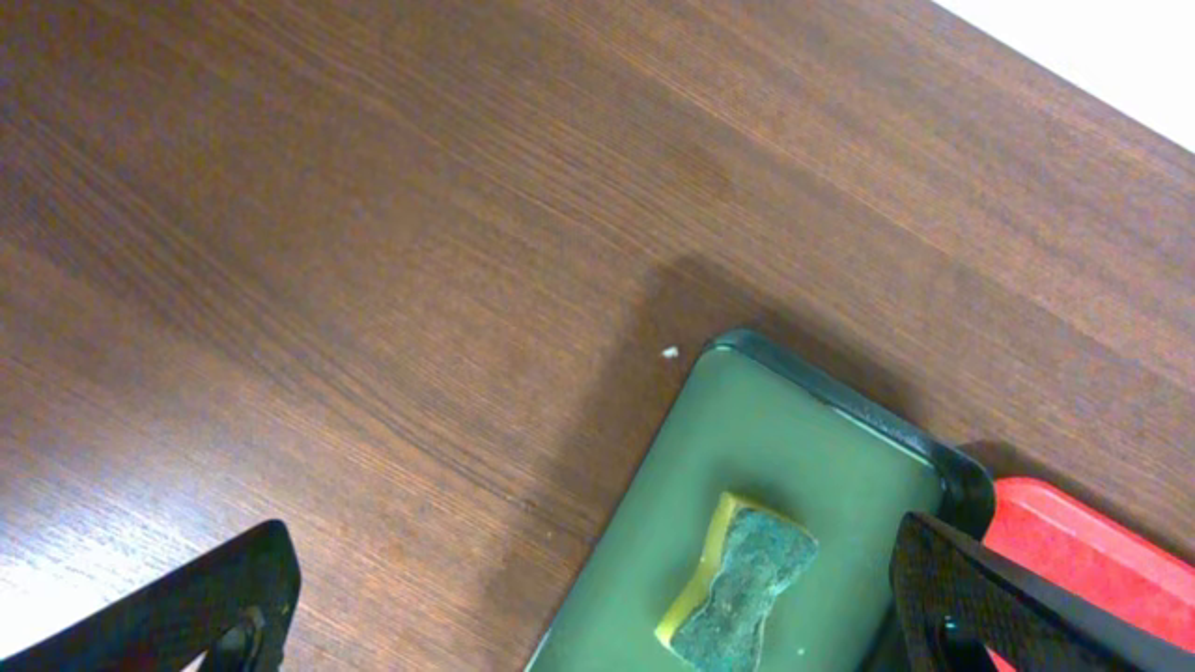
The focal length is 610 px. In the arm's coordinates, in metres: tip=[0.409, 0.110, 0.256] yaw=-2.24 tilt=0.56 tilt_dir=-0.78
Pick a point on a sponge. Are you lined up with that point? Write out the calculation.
Sponge: pixel (760, 549)
Spot straight below the gripper: (565, 440)
Offset right in the image ≈ 0.111 m
Offset up in the image ≈ -0.059 m
Image right, in the arm's axes = (cos(yaw), sin(yaw)) = (cos(-2.24), sin(-2.24)) = (-0.620, -0.784)
Image up, in the arm's axes = (-sin(yaw), cos(yaw)) = (0.784, -0.620)
Move = offset right × image right + offset up × image up = 0.111 × (-0.620, -0.784) + (-0.059) × (0.784, -0.620) = (-0.115, -0.050) m
Target = tip + move = (0.409, 0.110) + (-0.115, -0.050) = (0.294, 0.060) m
Length of the move = √((-0.115)² + (-0.050)²) = 0.125 m
Lined up (within 0.02 m)? 0.125 ≥ 0.02, so no
